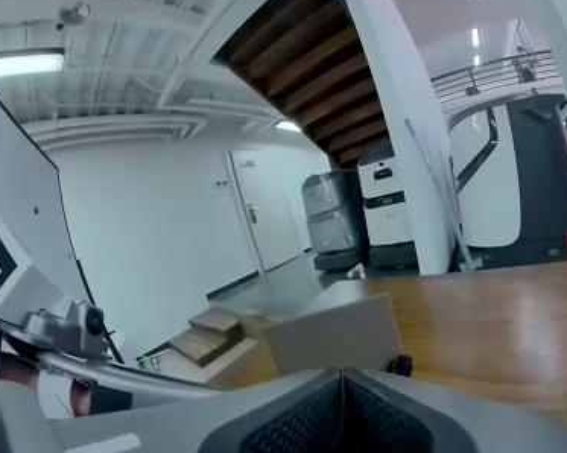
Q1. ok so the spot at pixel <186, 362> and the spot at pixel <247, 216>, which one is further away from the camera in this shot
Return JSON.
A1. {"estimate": "spot at pixel <247, 216>"}

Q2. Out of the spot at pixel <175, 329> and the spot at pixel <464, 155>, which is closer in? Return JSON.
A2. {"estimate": "spot at pixel <464, 155>"}

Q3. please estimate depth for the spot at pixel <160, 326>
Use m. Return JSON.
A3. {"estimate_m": 2.47}

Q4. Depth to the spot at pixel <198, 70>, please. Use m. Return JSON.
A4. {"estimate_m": 1.99}

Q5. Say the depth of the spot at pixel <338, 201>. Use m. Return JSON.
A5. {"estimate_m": 2.17}

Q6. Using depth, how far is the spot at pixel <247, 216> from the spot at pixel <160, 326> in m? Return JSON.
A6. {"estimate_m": 1.83}

